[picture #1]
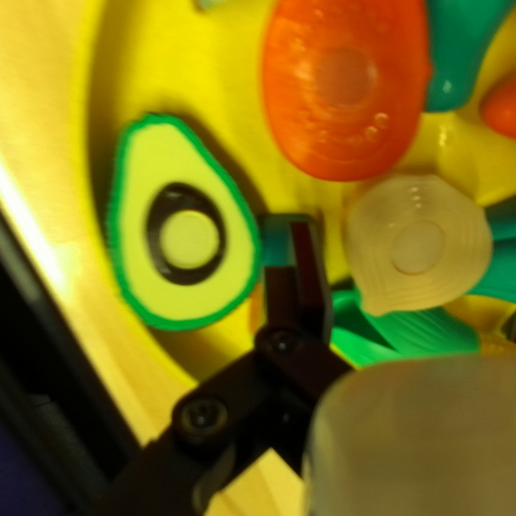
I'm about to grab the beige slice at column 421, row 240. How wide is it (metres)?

0.048 m

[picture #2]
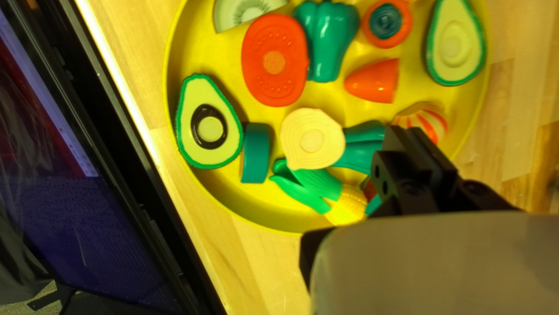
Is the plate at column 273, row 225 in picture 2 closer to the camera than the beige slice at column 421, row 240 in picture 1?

No

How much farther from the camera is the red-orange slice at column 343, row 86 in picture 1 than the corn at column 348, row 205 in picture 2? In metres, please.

0.037 m

